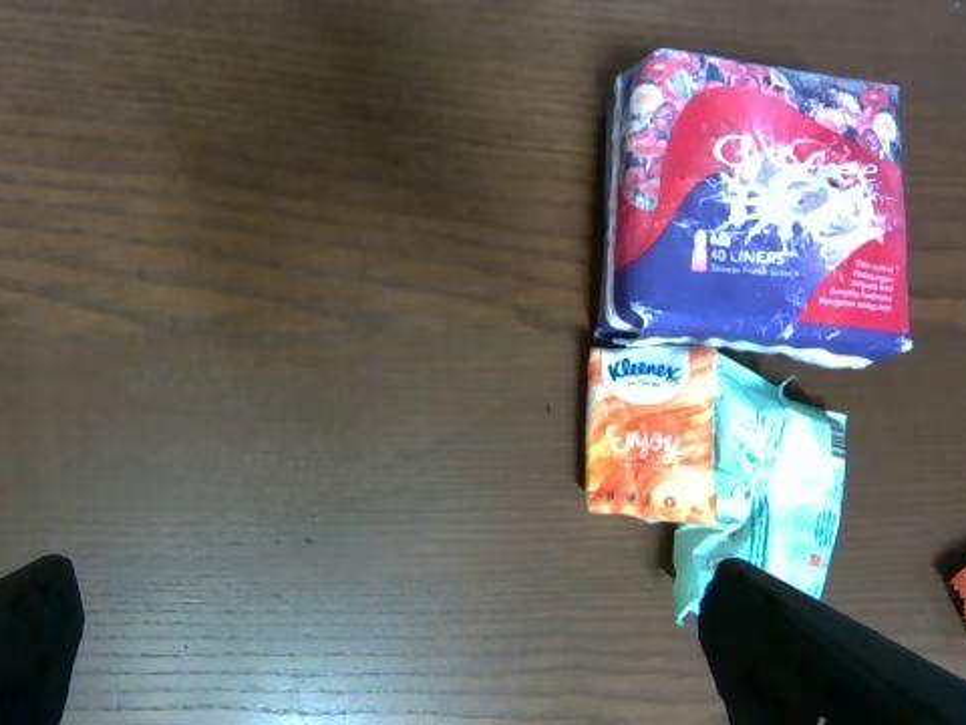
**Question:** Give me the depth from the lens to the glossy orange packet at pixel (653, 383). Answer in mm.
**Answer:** 280mm.

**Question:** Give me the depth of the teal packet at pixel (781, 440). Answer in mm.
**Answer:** 285mm.

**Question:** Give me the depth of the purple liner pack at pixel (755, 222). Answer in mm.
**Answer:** 264mm.

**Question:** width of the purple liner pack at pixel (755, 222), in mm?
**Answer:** 126mm.

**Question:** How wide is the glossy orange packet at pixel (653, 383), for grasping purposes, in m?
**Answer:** 0.051m.

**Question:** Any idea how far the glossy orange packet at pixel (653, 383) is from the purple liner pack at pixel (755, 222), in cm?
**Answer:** 7.7cm.

